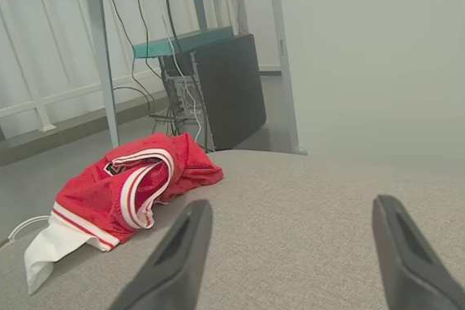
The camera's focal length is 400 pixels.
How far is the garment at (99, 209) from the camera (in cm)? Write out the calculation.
Actual size ≈ 23.0 cm
Endpoints: (24, 261), (196, 144)
Size in pixels = √((196 − 24)² + (261 − 144)²) = 208 px
Depth = focal length × actual size ÷ size in pixels = 400 × 23.0 ÷ 208 = 44.2 cm
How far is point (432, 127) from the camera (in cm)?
77.7
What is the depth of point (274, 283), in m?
0.324
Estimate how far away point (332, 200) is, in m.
0.444
